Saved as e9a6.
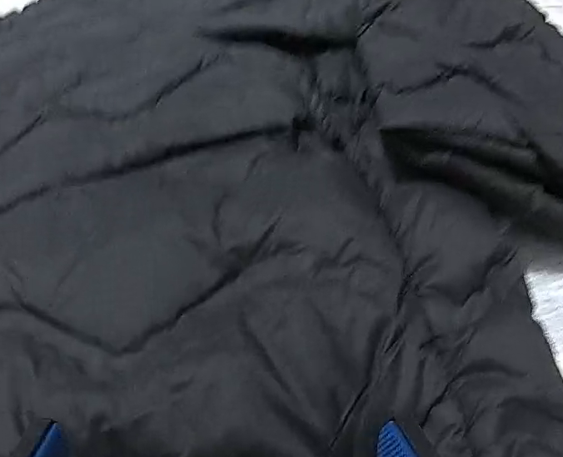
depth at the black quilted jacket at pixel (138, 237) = 6.4 inches
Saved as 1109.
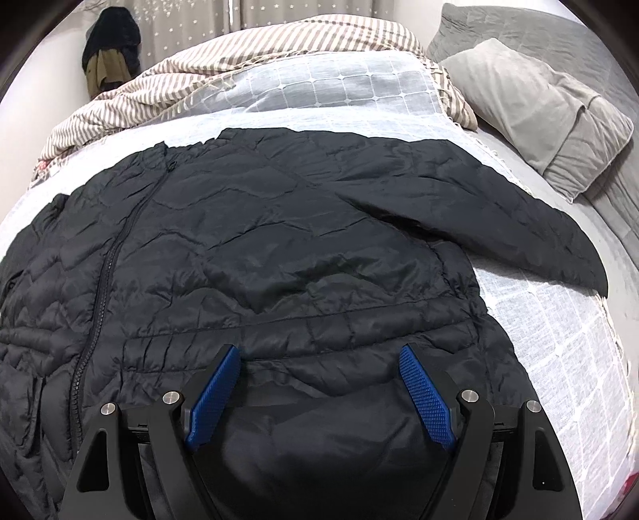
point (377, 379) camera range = 4.6 inches
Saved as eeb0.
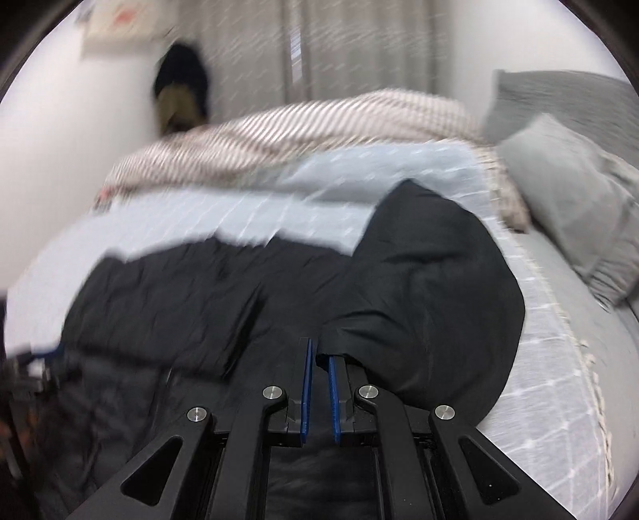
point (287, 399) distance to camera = 2.8 inches
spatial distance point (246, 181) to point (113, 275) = 18.1 inches
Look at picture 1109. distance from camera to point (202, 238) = 7.1 inches
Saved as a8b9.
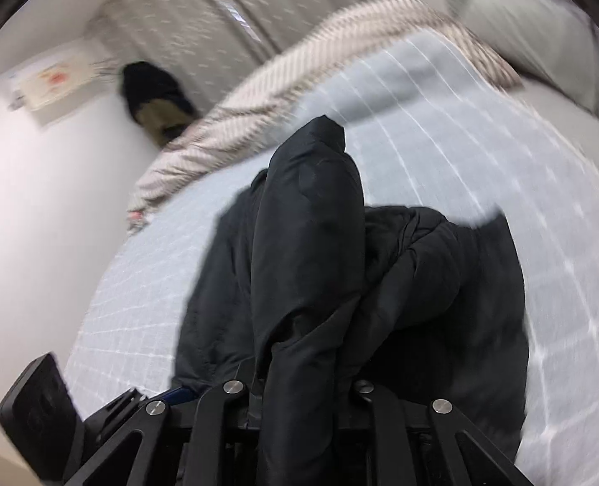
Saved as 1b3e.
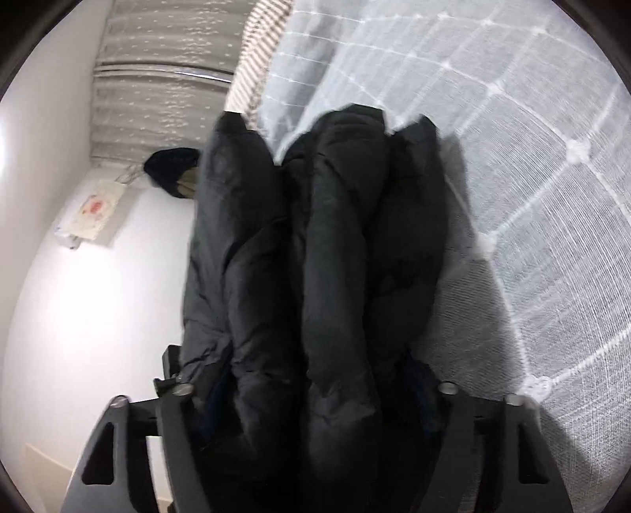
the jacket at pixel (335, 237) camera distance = 3.1 inches
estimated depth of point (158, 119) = 63.4 inches
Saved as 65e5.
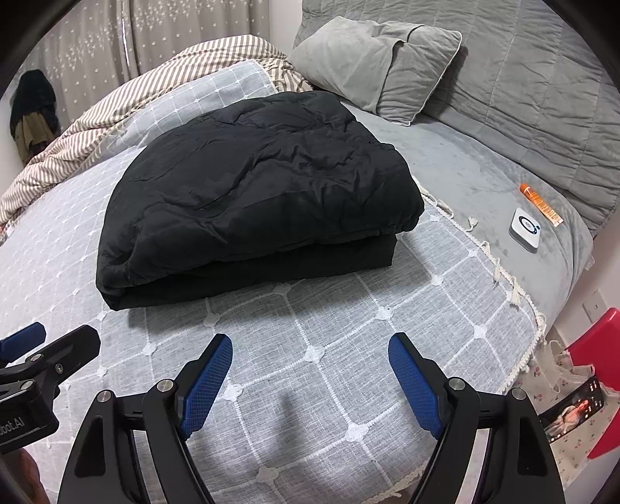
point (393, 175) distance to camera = 6.0 inches
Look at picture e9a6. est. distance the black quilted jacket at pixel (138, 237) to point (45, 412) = 2.5 inches
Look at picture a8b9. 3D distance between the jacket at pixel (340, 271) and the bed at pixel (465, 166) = 12.4 inches
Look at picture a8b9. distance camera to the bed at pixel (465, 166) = 11.5 inches
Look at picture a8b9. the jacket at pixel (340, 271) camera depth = 3.6 inches
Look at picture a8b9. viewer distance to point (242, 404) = 2.7 inches
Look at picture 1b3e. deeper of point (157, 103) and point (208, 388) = point (157, 103)
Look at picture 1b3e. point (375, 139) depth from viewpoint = 4.0 inches
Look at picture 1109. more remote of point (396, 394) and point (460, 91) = point (460, 91)
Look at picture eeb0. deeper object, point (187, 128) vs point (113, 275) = point (187, 128)
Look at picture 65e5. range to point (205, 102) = 21.3 inches
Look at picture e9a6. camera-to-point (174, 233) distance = 6.5 inches
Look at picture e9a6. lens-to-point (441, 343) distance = 5.6 inches
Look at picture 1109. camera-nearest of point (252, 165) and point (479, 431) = point (479, 431)
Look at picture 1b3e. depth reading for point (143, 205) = 76.9 inches
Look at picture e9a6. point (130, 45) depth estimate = 11.8 inches
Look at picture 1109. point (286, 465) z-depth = 3.1 inches
